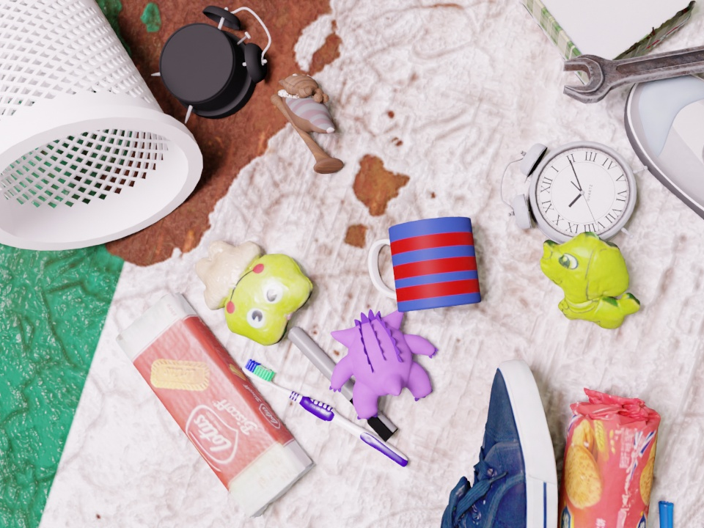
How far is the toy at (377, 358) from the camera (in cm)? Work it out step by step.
Edges: (371, 311), (370, 417)
Actual span ≈ 9.8 cm
Span in pixels = sqrt((371 - 370)^2 + (417 - 311)^2) = 106 px
Focal length ≈ 670 px
Depth = focal length * actual span / span in pixels = 670 * 9.8 / 106 = 61.9 cm
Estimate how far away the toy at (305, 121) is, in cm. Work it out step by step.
Edges: (286, 77), (343, 168)
Actual span ≈ 10.3 cm
Span in pixels = sqrt((343 - 286)^2 + (168 - 77)^2) = 107 px
Depth = focal length * actual span / span in pixels = 670 * 10.3 / 107 = 64.5 cm
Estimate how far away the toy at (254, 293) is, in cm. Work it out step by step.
Edges: (211, 244), (302, 306)
Actual span ≈ 10.7 cm
Span in pixels = sqrt((302 - 211)^2 + (306 - 244)^2) = 110 px
Depth = focal length * actual span / span in pixels = 670 * 10.7 / 110 = 65.2 cm
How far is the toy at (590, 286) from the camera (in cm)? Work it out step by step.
Edges: (579, 234), (614, 328)
Actual span ≈ 8.7 cm
Span in pixels = sqrt((614 - 579)^2 + (328 - 234)^2) = 100 px
Depth = focal length * actual span / span in pixels = 670 * 8.7 / 100 = 58.3 cm
